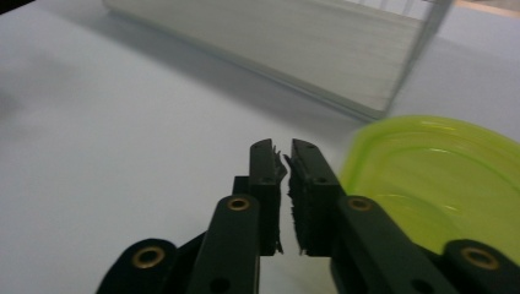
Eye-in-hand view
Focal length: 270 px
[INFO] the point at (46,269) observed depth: 17.8 centimeters.
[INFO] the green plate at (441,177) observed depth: 18.8 centimeters.
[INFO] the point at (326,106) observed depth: 24.0 centimeters.
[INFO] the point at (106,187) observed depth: 21.1 centimeters.
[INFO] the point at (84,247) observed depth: 18.5 centimeters.
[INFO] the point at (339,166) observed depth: 20.5 centimeters.
